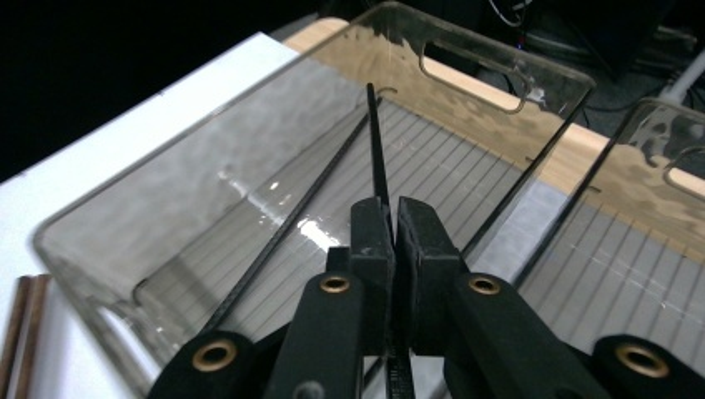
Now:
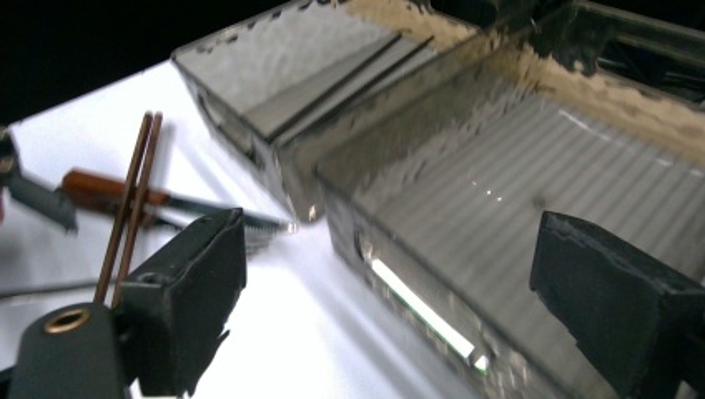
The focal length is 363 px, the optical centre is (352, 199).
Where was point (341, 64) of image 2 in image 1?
[310, 152]
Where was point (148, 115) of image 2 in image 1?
[27, 278]
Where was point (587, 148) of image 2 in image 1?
[667, 300]
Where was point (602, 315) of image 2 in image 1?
on the gripper
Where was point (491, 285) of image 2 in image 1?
out of view
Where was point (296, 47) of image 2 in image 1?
[245, 150]
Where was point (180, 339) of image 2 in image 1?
on the gripper
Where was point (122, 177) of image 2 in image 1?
out of view
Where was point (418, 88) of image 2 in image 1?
hidden
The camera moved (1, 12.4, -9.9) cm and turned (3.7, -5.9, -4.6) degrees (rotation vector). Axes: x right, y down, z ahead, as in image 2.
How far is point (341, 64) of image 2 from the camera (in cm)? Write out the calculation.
In image 1: (310, 152)
Lens distortion: small
Corrected for the turn = (310, 152) rotated by (-3.7, 5.9, 4.6) degrees = (351, 174)
Parallax in y = 174 - 64 = 110 px
Pixels from centre = 174 - 199 = -25 px
Depth = (focal length * move down - pixels from centre * move ahead) / parallax = (363 * 12.4 - (-25) * (-9.9)) / 110 = (4501.2 - 247.5) / 110 = 4253.7 / 110 = 38.7 cm
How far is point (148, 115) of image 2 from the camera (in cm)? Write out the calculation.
In image 1: (27, 278)
Lens distortion: small
Corrected for the turn = (27, 278) rotated by (-3.7, 5.9, 4.6) degrees = (80, 272)
Parallax in y = 272 - 115 = 157 px
Pixels from centre = 272 - 199 = 73 px
Depth = (focal length * move down - pixels from centre * move ahead) / parallax = (363 * 12.4 - 73 * (-9.9)) / 157 = (4501.2 - (-722.7)) / 157 = 5223.9 / 157 = 33.3 cm
